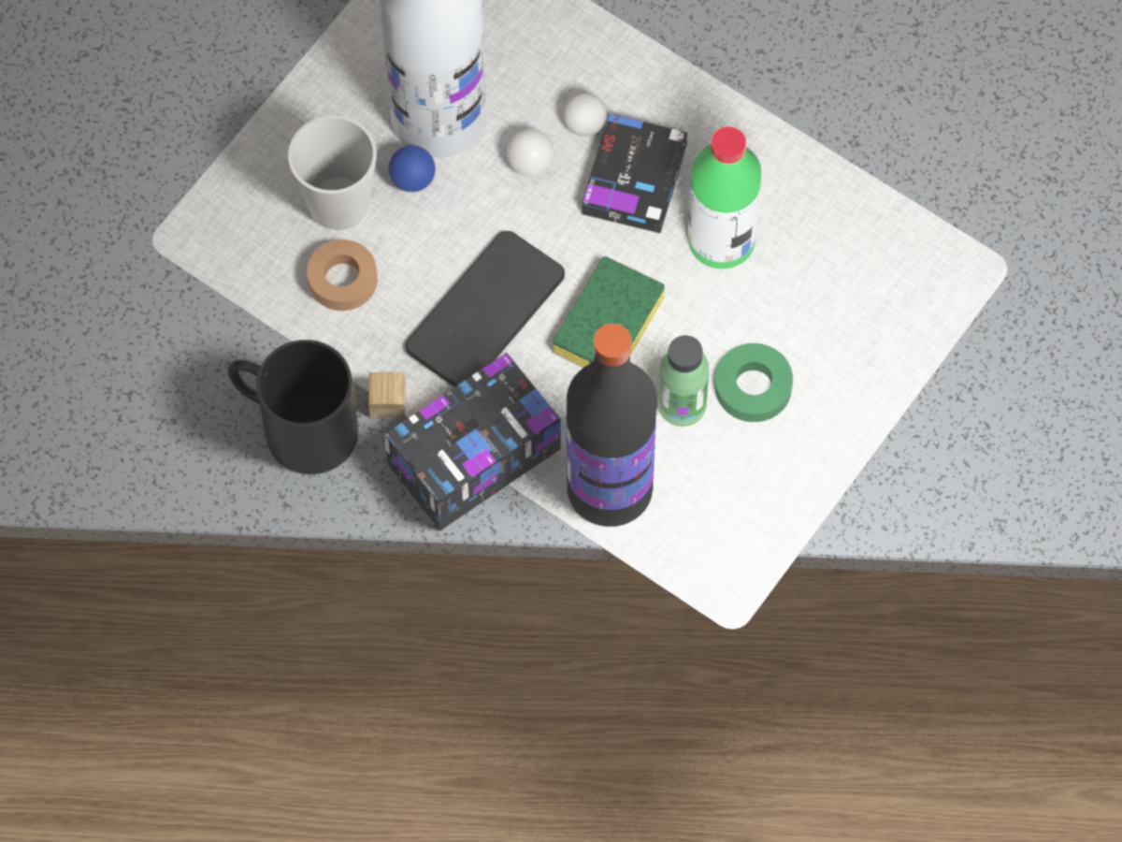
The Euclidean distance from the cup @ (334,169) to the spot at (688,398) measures 0.40 m.
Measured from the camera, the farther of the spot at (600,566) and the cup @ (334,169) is the spot at (600,566).
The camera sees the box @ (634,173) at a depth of 3.46 m.
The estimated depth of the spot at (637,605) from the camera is 4.03 m.
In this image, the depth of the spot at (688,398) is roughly 3.33 m.
